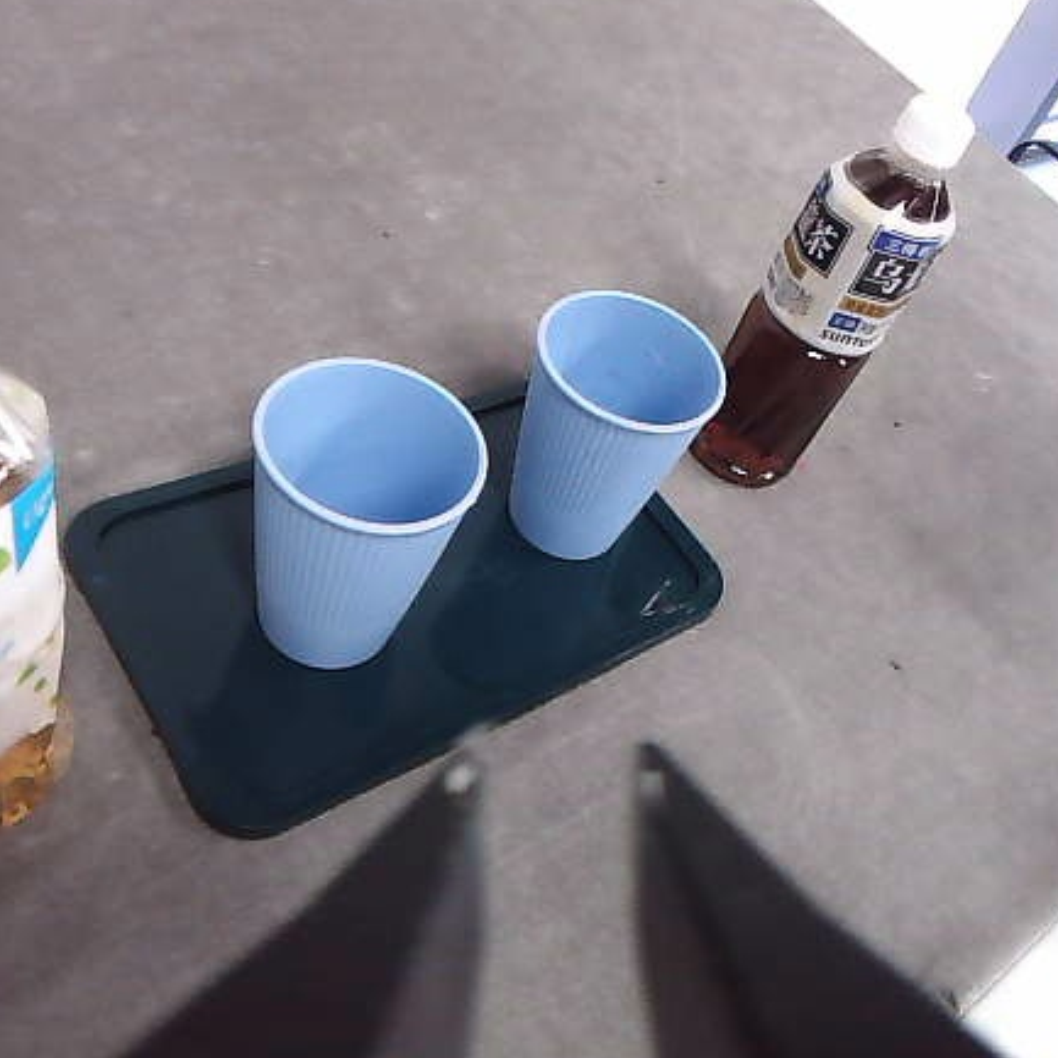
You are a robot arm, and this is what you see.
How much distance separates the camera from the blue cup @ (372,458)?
Its depth is about 44.5 cm.
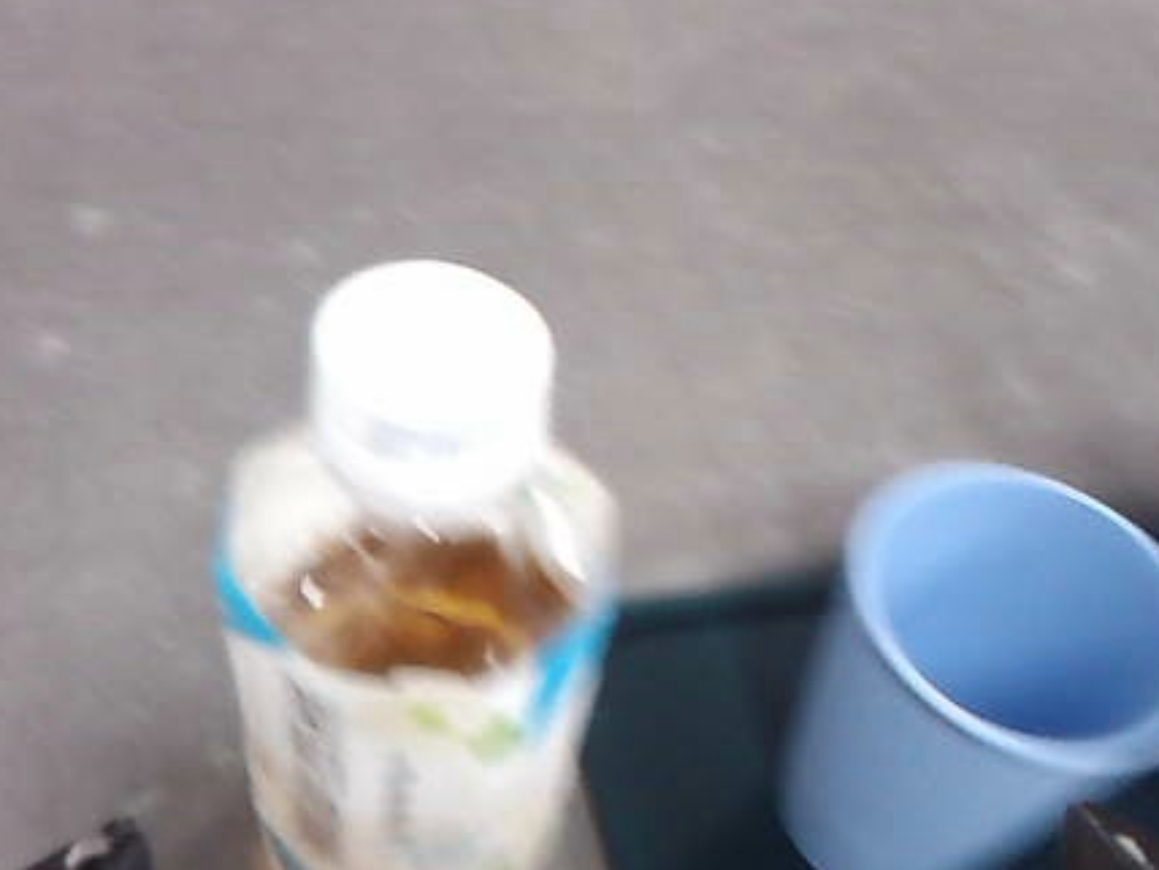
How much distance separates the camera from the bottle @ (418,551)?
Its depth is about 17.0 cm.
